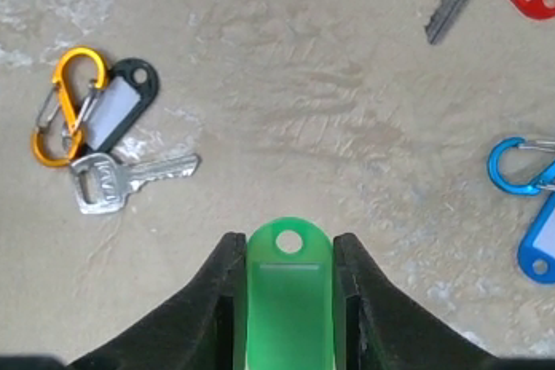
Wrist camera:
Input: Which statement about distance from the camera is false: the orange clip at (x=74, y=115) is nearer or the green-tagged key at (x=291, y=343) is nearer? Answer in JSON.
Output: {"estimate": "the orange clip is nearer"}
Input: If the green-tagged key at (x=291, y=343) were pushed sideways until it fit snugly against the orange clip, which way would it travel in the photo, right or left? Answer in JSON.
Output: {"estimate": "left"}
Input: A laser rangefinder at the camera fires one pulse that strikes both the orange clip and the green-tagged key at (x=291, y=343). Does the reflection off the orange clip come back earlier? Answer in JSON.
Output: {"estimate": "no"}
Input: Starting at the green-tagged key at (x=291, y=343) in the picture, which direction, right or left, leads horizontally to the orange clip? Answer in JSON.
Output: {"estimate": "left"}
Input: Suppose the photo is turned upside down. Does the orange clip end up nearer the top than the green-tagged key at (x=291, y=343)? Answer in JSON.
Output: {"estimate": "no"}
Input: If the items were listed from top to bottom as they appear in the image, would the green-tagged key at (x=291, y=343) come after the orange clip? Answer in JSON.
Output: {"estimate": "yes"}
